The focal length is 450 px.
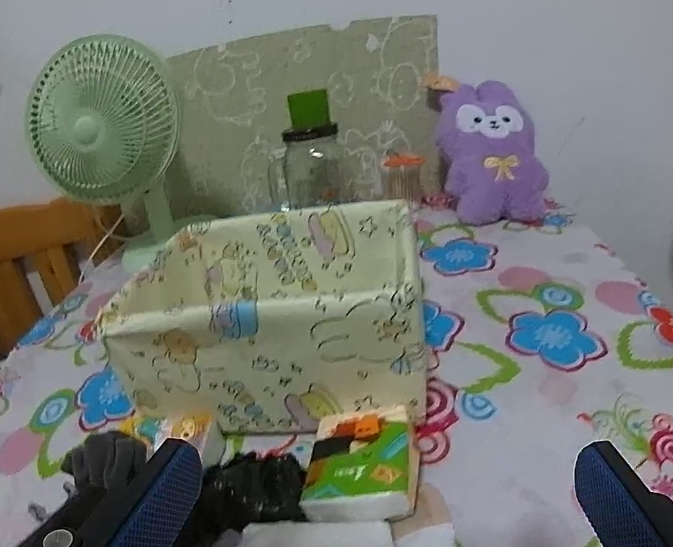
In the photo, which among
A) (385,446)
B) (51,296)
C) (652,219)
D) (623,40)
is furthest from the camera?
(51,296)

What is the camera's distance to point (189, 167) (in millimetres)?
699

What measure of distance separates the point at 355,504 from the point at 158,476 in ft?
0.412

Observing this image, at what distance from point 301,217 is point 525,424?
0.228 m

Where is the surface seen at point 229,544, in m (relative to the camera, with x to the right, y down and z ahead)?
(-0.061, 0.140, 0.204)

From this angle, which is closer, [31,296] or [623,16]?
[623,16]

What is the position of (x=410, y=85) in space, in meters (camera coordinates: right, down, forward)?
(0.102, -0.278, 0.620)

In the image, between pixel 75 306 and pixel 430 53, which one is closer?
pixel 75 306

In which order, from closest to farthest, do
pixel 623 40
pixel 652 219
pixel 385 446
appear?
pixel 385 446 → pixel 623 40 → pixel 652 219

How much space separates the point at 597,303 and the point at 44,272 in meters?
0.917

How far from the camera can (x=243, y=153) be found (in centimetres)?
68.4

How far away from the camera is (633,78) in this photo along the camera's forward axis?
562 millimetres

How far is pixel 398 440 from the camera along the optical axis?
0.711 feet

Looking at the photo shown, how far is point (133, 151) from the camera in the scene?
0.474m

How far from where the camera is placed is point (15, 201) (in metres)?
0.731

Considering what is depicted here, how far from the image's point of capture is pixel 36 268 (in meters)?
0.773

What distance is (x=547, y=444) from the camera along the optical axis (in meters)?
0.227

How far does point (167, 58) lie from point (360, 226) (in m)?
0.497

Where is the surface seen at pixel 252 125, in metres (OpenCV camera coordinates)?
(-0.133, -0.227, 0.665)

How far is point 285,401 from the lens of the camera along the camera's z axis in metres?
0.256

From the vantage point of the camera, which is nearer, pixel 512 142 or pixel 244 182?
pixel 512 142

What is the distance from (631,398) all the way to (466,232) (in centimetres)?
31.4

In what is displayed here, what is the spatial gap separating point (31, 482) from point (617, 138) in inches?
33.64
